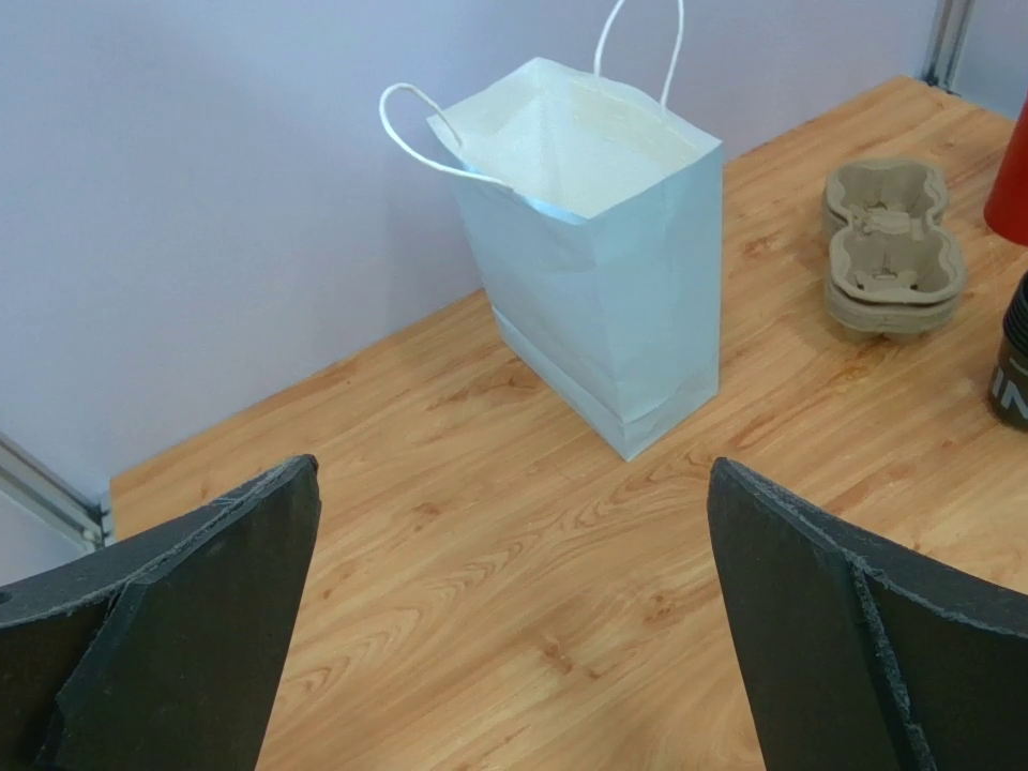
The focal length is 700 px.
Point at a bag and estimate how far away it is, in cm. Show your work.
Location: (588, 180)
Edge pixels: (532, 60), (670, 428)
Apparent size = √((670 - 532)² + (428 - 60)²) = 393 px
Physical size ≈ 33.4 cm
Distance from the camera = focal length × physical size / apparent size = 700 × 33.4 / 393 = 59.5 cm
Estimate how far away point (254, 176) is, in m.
0.617
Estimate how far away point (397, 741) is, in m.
0.516
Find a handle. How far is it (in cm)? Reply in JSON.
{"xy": [669, 73], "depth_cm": 71.3}
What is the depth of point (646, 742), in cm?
48.2
